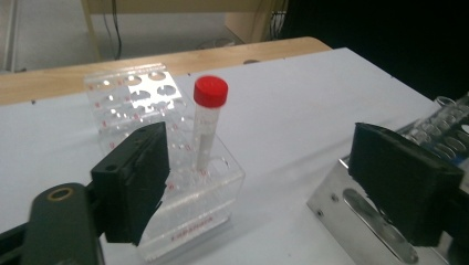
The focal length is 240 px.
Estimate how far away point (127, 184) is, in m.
0.064
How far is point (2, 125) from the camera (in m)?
0.252
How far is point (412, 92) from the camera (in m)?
0.459
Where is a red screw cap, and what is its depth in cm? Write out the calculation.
Pixel: (210, 89)
Edge pixels: (194, 92), (227, 92)
Apparent size = 227 - 194 = 33 px
Real size ~ 2.0 cm
Depth = focal length * real size / apparent size = 240 * 2.0 / 33 = 14.5 cm
